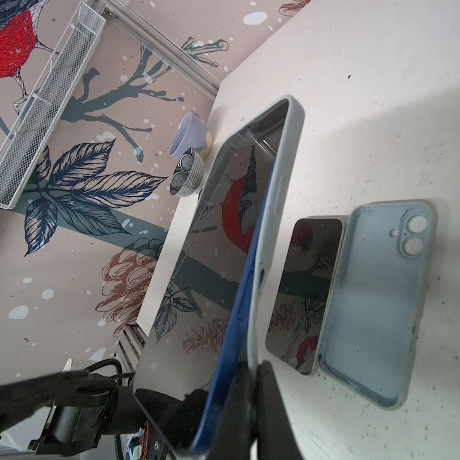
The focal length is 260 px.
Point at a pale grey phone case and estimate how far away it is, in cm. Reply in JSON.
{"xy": [381, 270], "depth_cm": 22.3}
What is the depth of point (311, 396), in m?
0.236
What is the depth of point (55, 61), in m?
0.585
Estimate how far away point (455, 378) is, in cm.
16.6
